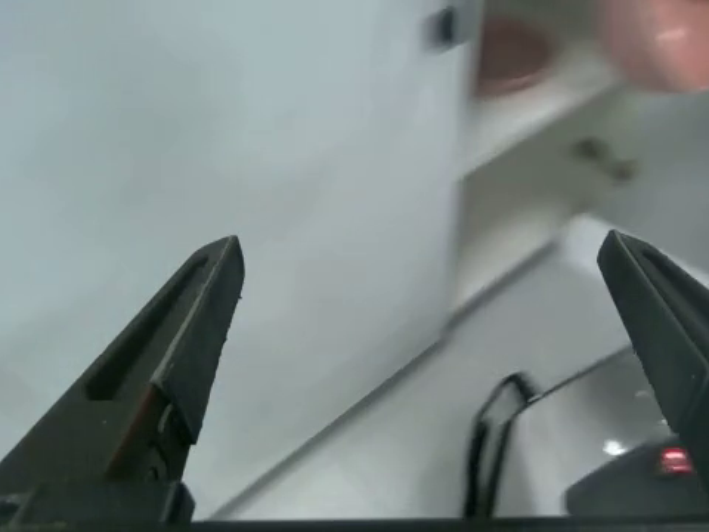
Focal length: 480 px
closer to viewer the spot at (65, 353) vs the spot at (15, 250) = The spot at (15, 250)
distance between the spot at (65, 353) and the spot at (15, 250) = 8.6 centimeters
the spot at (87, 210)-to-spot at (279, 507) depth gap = 43.5 centimeters
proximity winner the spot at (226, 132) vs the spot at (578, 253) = The spot at (226, 132)
